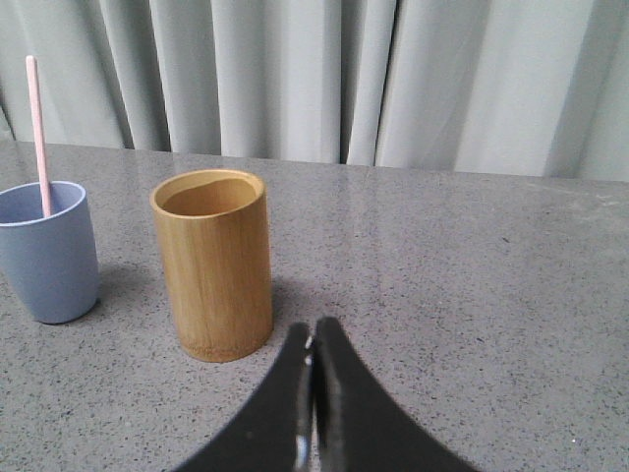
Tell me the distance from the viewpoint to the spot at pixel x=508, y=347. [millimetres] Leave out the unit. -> 388
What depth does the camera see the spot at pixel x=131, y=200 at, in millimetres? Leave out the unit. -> 623
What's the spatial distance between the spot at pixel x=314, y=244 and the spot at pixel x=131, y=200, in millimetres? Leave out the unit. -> 258
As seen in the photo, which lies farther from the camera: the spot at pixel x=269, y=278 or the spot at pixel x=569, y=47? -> spot at pixel x=569, y=47
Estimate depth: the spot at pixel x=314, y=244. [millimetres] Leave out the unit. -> 527
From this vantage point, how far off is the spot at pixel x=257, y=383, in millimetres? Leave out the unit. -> 354
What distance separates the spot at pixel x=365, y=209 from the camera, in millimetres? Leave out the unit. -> 598
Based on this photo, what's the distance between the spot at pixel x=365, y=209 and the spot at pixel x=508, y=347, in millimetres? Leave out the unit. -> 256
